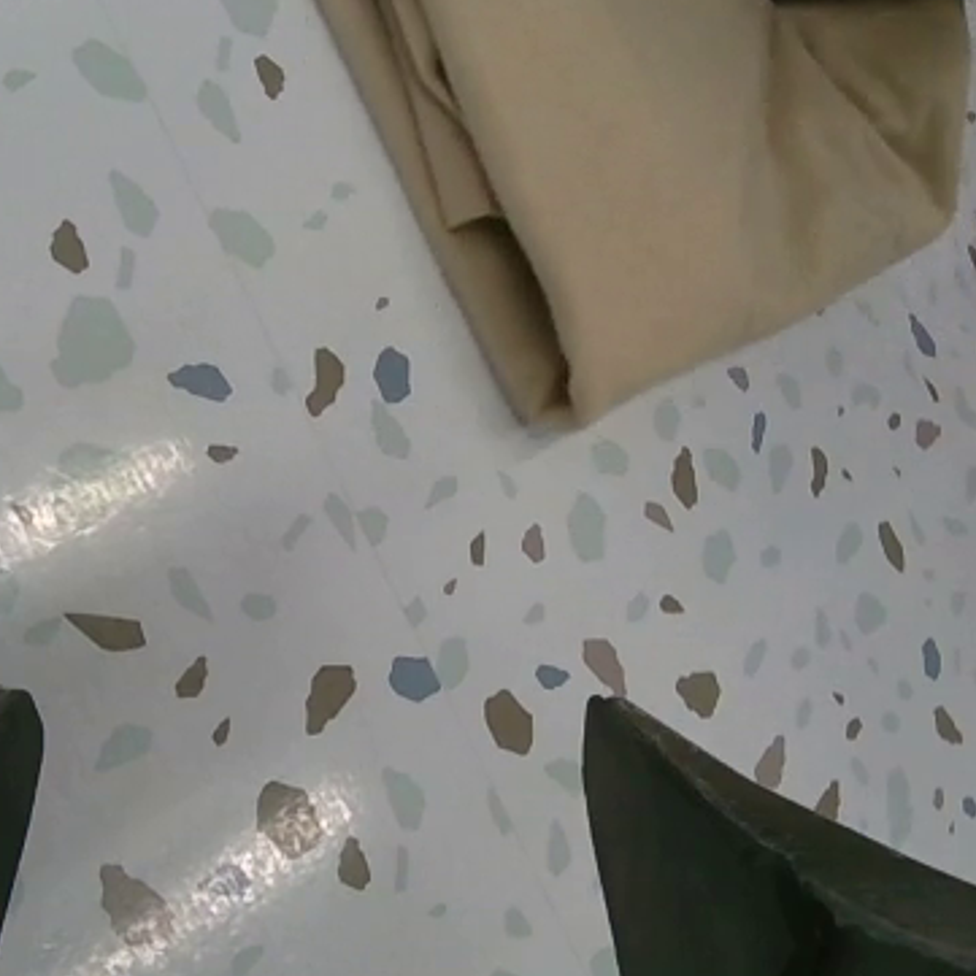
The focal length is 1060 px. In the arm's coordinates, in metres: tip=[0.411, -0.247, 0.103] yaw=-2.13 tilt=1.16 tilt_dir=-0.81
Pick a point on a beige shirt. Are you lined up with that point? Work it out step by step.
Beige shirt: pixel (647, 131)
Spot straight below the gripper: (106, 751)
Gap right in the image ≈ 0.155 m
Gap up in the image ≈ 0.196 m
Image right, in the arm's axes = (cos(yaw), sin(yaw)) = (cos(-2.13), sin(-2.13)) = (-0.531, -0.848)
Image up, in the arm's axes = (-sin(yaw), cos(yaw)) = (0.848, -0.531)
Move = gap right × image right + gap up × image up = 0.155 × (-0.531, -0.848) + 0.196 × (0.848, -0.531) = (0.084, -0.236) m
Goal = tip + move = (0.411, -0.247) + (0.084, -0.236) = (0.495, -0.483) m
Length of the move = √(0.084² + (-0.236)²) = 0.251 m
Lined up (within 0.02 m)? 0.251 ≥ 0.02, so no
